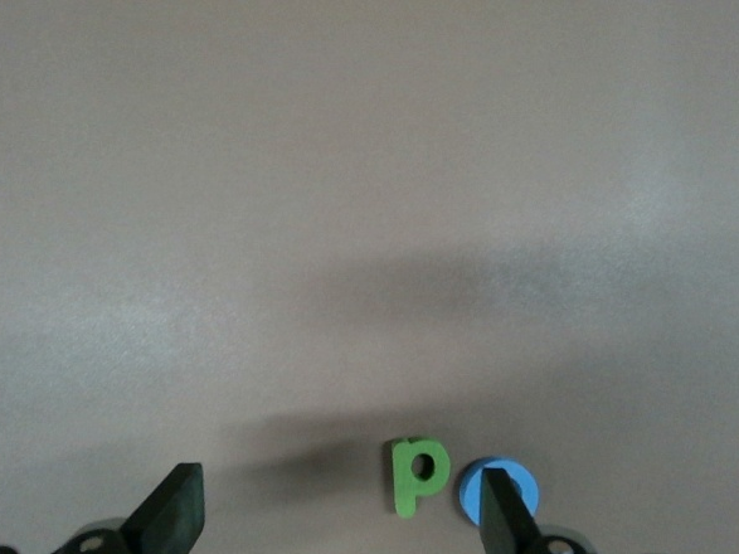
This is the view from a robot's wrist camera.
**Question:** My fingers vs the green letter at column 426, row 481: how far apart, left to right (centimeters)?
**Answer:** right 3.3 cm

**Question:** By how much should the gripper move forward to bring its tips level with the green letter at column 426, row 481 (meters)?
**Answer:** roughly 0.044 m

